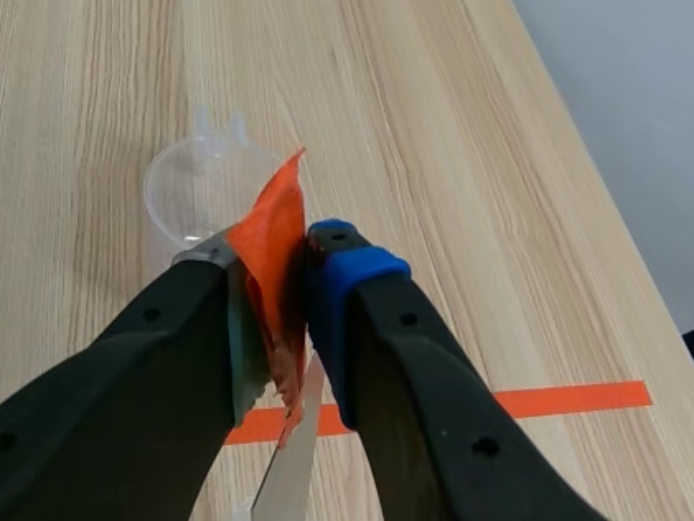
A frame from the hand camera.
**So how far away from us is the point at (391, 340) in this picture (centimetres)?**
8.5 centimetres.

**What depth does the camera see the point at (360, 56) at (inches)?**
23.9 inches.

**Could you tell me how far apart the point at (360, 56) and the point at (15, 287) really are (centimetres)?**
36.9 centimetres.

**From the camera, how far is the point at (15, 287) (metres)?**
0.391 metres.

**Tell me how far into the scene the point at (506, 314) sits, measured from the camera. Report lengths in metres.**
0.494 metres.

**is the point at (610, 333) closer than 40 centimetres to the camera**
No.

